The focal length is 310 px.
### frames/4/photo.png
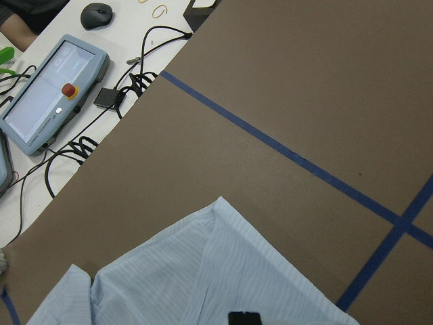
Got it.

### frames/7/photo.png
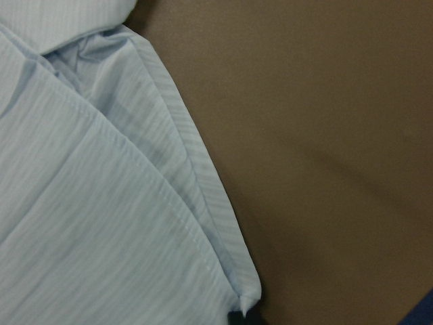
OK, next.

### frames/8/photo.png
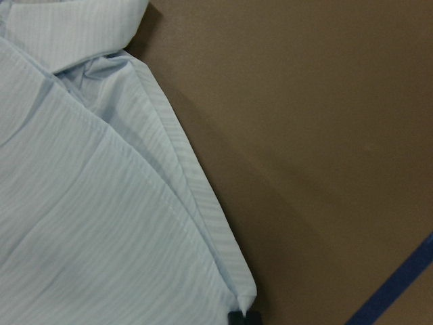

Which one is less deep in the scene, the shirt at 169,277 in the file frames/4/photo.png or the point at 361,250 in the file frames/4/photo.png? point at 361,250 in the file frames/4/photo.png
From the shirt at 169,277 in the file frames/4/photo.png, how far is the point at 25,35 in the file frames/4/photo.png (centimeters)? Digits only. 109.5
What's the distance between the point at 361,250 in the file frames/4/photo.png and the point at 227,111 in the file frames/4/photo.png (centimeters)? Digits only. 23.5
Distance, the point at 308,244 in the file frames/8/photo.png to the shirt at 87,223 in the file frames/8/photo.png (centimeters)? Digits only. 13.3
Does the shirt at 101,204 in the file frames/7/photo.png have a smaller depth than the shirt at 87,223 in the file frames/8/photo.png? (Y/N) Y
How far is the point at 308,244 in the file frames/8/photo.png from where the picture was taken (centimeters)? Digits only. 17.5
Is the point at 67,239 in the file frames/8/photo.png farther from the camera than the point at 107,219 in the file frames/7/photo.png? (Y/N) Y
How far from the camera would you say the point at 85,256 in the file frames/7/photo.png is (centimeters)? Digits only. 16.5
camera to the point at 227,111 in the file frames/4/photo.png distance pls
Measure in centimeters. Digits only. 42.5
